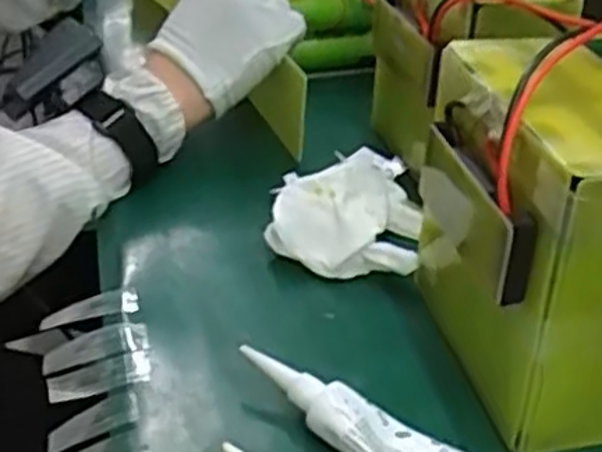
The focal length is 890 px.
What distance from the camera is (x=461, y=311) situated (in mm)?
464

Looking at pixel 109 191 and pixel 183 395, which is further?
pixel 109 191

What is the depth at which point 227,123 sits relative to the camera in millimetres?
645

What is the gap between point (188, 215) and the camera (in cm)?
62.4

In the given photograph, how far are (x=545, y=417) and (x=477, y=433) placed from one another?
46mm

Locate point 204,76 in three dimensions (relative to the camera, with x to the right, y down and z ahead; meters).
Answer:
(-0.067, -0.104, 0.613)

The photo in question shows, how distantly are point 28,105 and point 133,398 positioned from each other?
23.9 centimetres

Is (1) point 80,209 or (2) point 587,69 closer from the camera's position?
(2) point 587,69

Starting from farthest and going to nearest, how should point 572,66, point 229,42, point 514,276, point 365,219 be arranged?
point 229,42 > point 365,219 > point 572,66 > point 514,276

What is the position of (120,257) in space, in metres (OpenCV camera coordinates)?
(-0.123, 0.021, 0.613)

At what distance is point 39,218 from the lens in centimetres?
54.3

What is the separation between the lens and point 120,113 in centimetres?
58.6

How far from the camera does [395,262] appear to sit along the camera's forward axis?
51.4cm

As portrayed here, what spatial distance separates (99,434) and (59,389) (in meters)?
0.046

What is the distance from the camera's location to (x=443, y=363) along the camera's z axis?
1.517ft

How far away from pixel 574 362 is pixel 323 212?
0.193 m

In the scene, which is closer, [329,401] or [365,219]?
[329,401]

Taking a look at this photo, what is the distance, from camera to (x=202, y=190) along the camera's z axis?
63.6 centimetres

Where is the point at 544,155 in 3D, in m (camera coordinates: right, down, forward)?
(0.098, -0.028, 0.353)

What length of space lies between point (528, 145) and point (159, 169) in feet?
1.100

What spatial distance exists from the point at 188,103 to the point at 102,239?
0.112 metres

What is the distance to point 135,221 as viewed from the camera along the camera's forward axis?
0.620 m

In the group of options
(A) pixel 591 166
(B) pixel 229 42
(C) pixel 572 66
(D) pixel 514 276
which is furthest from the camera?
(B) pixel 229 42
